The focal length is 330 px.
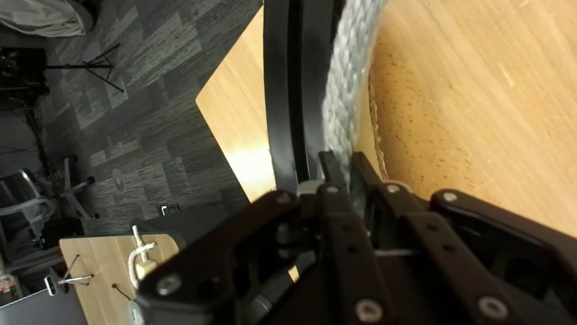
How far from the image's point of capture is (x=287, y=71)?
0.254 metres

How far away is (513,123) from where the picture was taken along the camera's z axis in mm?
230

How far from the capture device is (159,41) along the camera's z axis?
1.985 m

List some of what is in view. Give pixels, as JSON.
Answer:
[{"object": "rope", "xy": [347, 76]}]

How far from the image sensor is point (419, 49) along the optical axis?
0.257 metres

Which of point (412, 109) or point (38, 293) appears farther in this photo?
point (38, 293)

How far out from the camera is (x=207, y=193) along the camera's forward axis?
2.020 meters

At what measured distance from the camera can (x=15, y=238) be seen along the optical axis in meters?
3.122

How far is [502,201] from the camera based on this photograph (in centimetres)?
24.5

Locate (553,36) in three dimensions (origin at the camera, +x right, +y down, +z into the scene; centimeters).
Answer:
(16.4, -8.0, 20.7)

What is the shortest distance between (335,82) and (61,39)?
11.551 ft

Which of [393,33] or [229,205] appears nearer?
[393,33]

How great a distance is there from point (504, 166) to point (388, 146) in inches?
3.43

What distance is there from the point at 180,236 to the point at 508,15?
0.951 meters

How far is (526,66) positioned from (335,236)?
0.684ft

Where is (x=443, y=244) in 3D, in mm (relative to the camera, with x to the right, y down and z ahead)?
(42, 22, 90)

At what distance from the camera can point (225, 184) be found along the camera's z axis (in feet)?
6.165

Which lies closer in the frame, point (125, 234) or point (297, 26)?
point (297, 26)
